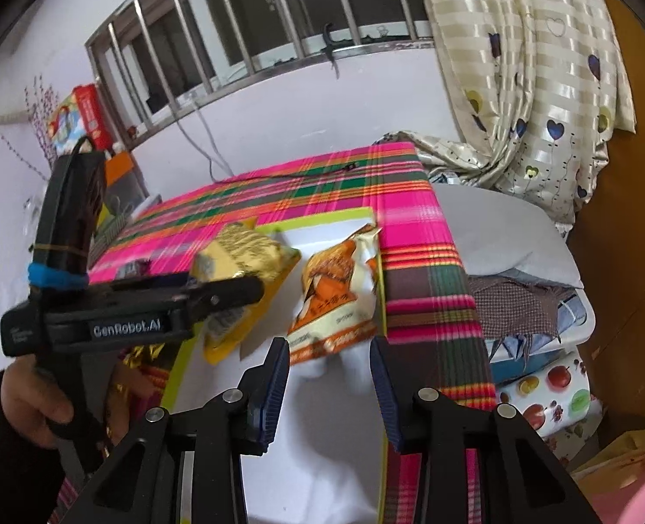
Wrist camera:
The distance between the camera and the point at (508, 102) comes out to 0.398 metres.
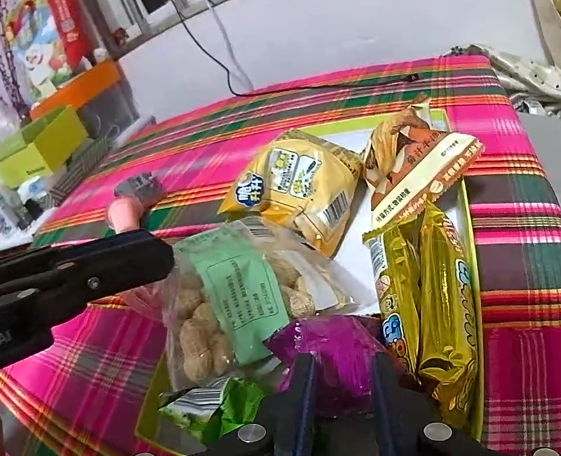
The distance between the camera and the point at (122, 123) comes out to 0.940 metres.
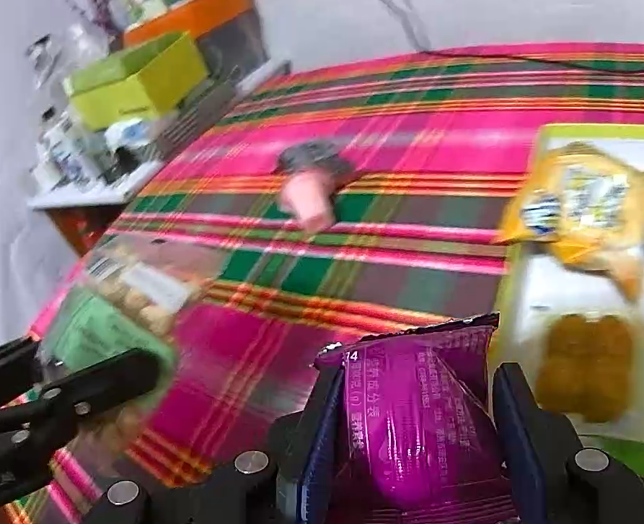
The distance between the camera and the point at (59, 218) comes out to 1.178 metres.
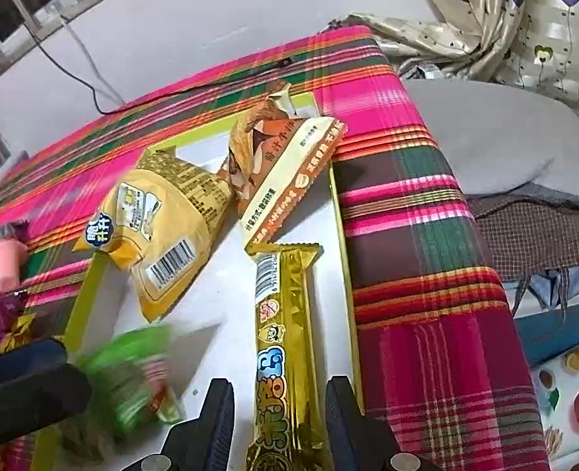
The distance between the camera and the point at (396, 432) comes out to 0.134 metres.
